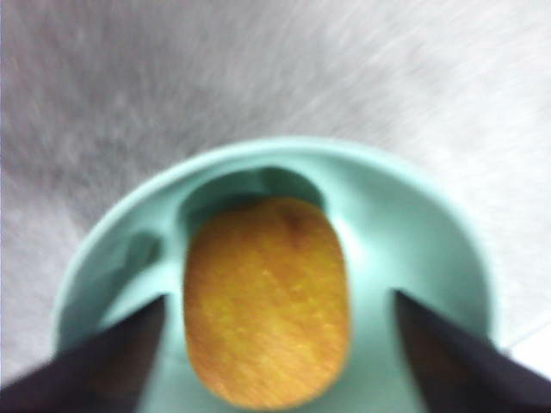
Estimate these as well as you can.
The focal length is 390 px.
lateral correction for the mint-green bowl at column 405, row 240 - Right.
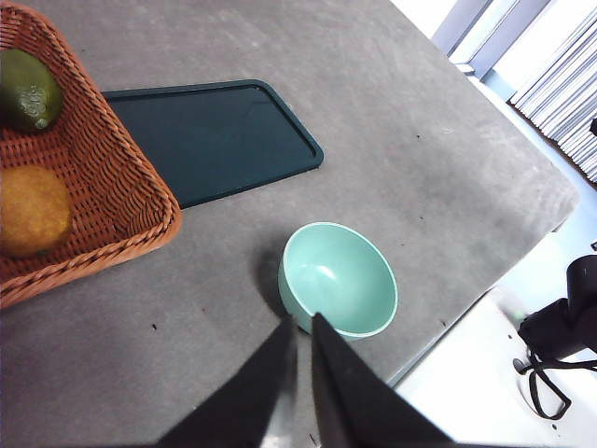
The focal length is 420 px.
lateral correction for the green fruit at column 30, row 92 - Left.
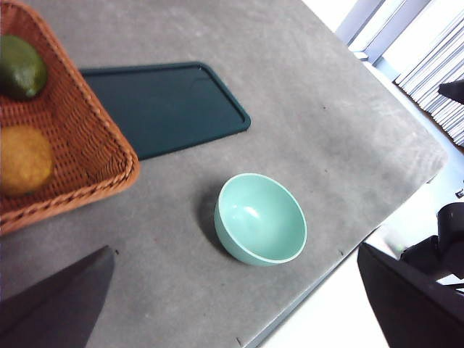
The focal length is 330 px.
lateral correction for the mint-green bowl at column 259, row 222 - Right.
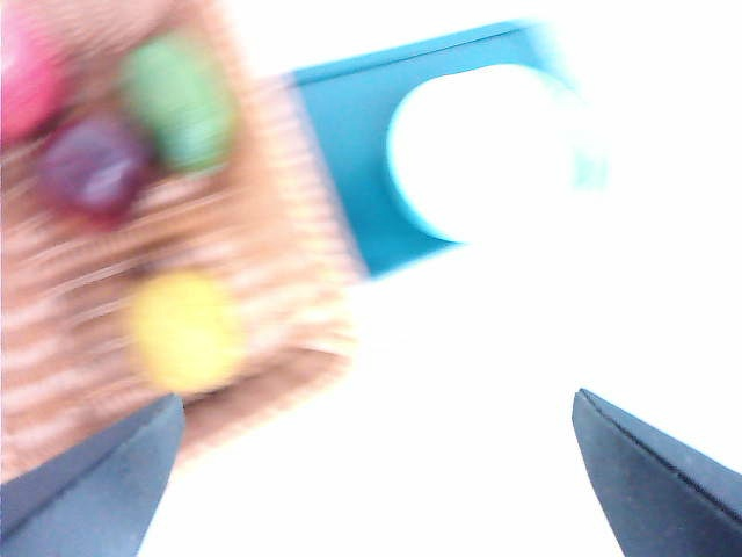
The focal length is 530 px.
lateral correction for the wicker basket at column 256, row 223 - Left.
